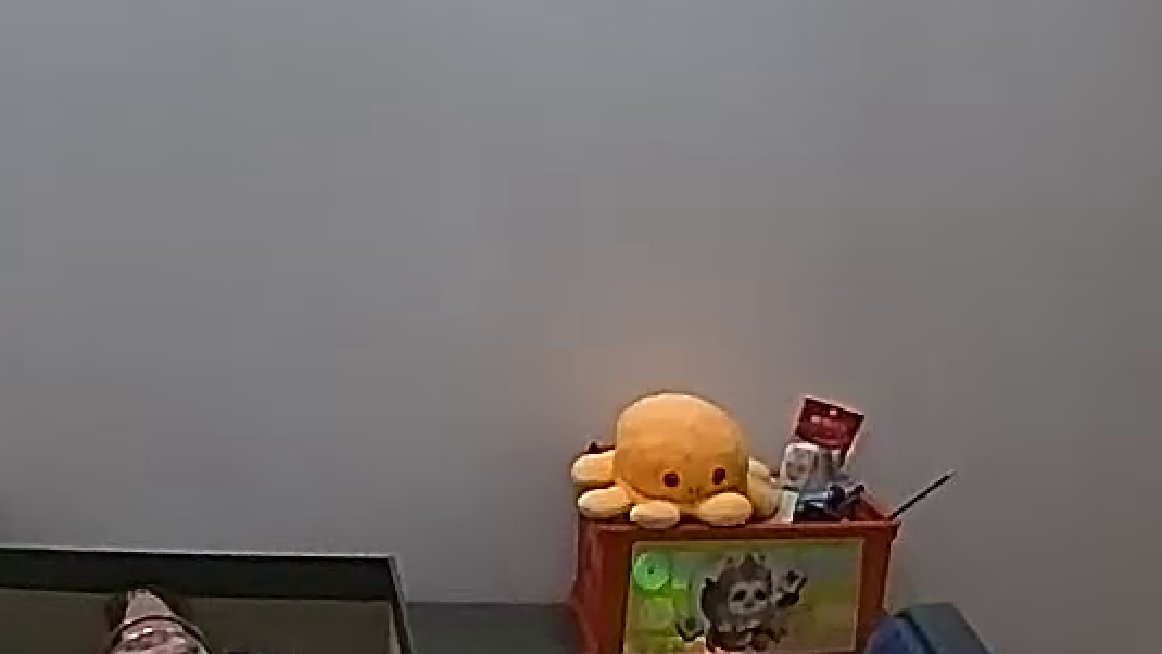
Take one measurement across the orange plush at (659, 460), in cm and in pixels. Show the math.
Real size ≈ 19.3 cm
Edge pixels: (574, 460), (756, 460)
Size in the image = 756 - 574 = 182 px
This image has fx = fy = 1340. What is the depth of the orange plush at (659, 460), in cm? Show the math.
Distance from the camera = focal length * real size / size in the image = 1340 * 19.3 / 182 = 142.1 cm
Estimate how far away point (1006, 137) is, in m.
1.499
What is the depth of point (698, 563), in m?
1.319
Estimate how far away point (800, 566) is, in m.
1.320
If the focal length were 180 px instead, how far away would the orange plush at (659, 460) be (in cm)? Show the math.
Distance from the camera = focal length * real size / size in the image = 180 * 19.3 / 182 = 19.1 cm
